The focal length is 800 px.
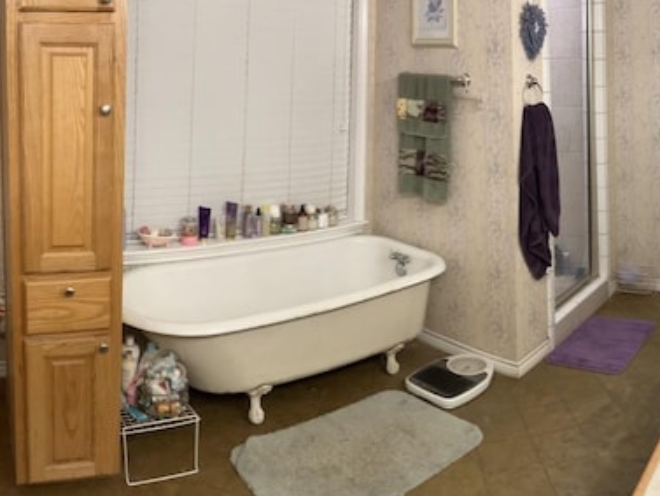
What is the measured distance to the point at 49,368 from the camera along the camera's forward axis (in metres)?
2.61

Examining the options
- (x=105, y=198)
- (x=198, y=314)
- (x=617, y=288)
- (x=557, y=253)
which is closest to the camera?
(x=105, y=198)

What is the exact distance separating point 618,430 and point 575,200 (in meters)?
1.92

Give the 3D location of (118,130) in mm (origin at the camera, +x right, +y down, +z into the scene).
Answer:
(-662, -368, 2546)

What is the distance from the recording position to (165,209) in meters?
3.77

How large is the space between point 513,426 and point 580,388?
57 centimetres

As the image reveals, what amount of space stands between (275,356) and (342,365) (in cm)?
40

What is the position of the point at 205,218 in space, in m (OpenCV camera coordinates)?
(-0.58, -0.14, 3.77)

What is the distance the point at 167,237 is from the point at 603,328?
7.87 feet

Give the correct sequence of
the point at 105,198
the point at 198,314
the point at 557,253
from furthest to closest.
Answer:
the point at 557,253 > the point at 198,314 > the point at 105,198

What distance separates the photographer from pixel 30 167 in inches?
98.1

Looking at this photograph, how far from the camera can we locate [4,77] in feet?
8.45

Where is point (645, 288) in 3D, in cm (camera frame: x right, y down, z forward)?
(203, 26, 505)

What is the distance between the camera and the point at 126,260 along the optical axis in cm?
351

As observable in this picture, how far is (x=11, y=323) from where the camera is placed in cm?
261

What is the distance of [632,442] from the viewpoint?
9.65ft

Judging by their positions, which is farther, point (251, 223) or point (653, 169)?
point (653, 169)

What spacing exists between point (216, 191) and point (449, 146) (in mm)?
1150

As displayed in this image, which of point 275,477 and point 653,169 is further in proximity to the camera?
point 653,169

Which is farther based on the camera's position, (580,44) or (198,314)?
(580,44)

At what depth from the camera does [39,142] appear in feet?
8.17

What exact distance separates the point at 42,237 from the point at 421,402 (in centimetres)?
165

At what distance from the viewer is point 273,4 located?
393 cm
